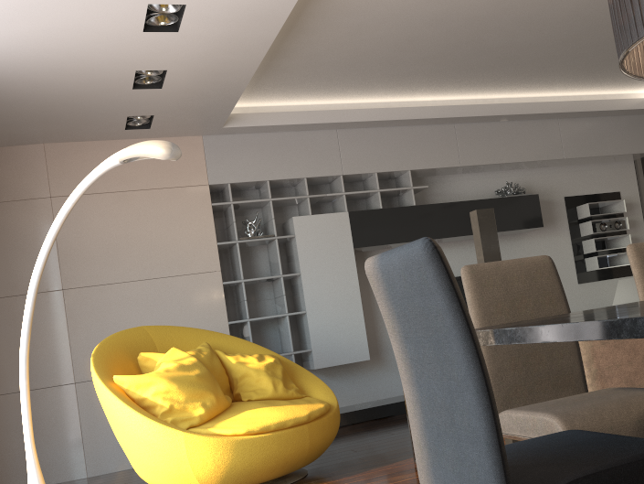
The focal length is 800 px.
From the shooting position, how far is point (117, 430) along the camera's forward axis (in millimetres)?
4244

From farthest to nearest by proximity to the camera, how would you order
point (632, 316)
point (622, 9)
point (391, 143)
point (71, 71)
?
point (391, 143) → point (71, 71) → point (622, 9) → point (632, 316)

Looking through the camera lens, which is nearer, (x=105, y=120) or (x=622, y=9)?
(x=622, y=9)

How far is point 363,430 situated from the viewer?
6152 millimetres

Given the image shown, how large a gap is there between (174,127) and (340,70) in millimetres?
1351

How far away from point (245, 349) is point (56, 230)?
1.64 m

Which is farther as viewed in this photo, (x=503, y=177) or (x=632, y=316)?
(x=503, y=177)

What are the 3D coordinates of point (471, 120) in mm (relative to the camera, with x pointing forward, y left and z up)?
(7315, -1375, 1118)

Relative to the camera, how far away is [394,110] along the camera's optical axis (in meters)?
6.97

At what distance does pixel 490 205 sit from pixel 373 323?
1.54 metres

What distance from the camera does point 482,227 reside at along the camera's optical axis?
375 centimetres

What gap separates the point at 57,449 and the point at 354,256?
2.87 m

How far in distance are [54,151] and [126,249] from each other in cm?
89

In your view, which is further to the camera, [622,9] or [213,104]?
[213,104]

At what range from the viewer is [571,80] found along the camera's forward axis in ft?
23.2

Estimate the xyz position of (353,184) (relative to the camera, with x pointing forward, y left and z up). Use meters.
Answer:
(7.39, -0.29, 0.52)

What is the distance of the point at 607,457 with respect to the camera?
152 cm

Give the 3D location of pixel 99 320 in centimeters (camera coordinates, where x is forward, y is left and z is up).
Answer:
(629, 165, -59)

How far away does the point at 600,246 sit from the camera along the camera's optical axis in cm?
830

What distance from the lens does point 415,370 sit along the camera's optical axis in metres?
1.66

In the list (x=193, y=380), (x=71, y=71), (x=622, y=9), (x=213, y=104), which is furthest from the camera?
(x=213, y=104)

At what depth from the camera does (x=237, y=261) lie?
6687mm

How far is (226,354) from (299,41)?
207 cm
